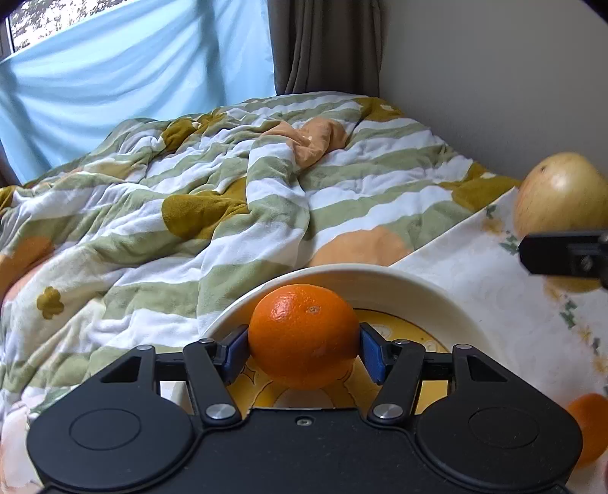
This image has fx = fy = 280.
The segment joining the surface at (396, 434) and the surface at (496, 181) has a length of 56.8 cm.
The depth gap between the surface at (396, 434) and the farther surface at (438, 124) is 80.1 cm.
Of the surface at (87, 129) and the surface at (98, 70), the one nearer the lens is the surface at (98, 70).
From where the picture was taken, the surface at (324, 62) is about 98.2 cm away.
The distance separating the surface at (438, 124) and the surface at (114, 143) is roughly 112.8 cm.
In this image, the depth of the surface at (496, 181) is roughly 44.7 cm.
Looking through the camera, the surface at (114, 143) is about 72.6 cm away.
